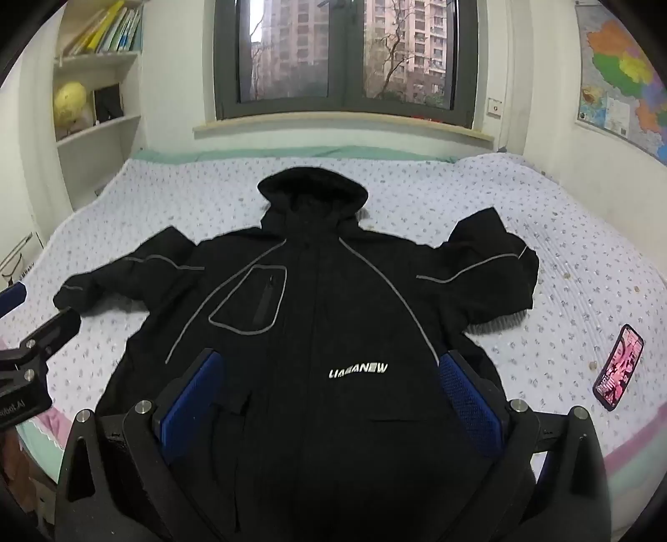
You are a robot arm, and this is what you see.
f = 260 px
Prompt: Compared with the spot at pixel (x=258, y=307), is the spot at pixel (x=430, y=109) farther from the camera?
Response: yes

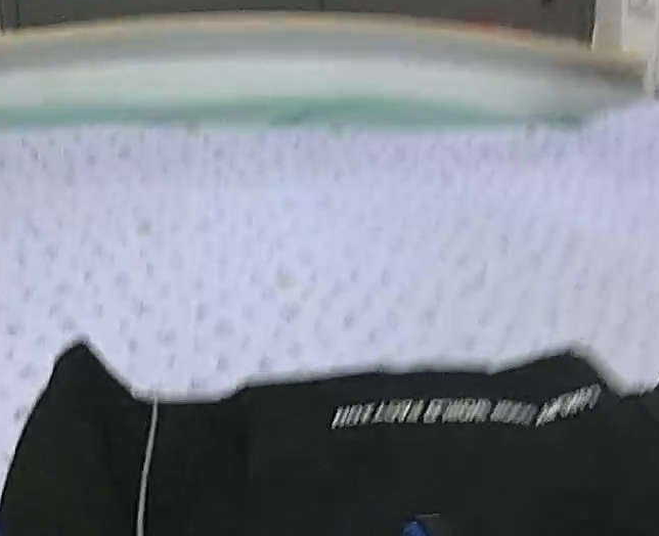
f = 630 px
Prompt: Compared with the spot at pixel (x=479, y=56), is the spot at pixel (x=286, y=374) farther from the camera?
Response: no

